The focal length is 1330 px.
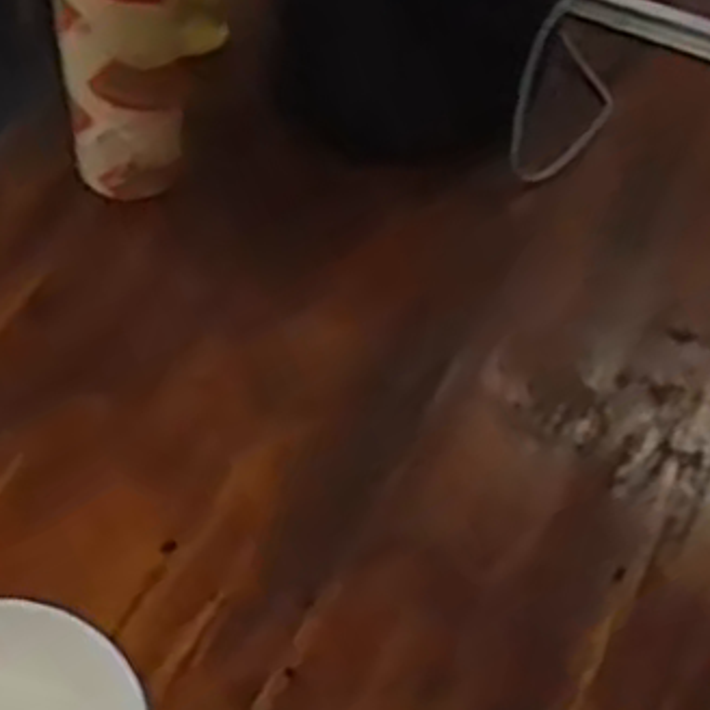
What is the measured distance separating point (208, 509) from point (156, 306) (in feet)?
0.610

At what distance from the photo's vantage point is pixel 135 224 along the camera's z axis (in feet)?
3.612

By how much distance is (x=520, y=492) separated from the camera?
100.2 cm

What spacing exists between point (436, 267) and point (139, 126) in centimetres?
28.0

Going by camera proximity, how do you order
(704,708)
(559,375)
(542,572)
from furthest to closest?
(559,375) > (542,572) > (704,708)

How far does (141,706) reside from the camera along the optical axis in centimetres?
81.4

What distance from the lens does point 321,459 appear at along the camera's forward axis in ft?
3.413

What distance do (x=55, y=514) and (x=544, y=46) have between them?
0.588 metres

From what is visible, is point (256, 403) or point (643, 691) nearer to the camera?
point (643, 691)

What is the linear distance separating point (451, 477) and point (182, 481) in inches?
8.19

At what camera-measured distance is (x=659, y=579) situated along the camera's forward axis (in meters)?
0.966

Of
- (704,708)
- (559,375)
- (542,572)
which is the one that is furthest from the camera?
(559,375)

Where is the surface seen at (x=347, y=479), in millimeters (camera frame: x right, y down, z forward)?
(-6, 97, 1033)

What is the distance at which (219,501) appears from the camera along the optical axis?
1.020 metres

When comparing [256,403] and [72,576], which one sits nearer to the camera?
[72,576]

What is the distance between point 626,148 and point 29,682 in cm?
79.2

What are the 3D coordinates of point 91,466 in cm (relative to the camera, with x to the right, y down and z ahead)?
(-20.3, 8.6, 101.7)

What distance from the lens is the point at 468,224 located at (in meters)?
1.181

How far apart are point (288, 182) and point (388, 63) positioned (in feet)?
0.449

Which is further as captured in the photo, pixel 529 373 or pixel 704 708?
pixel 529 373

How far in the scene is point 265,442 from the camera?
1.045 metres

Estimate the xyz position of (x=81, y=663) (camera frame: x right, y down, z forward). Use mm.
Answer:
(-170, 192, 811)

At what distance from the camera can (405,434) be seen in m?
1.034
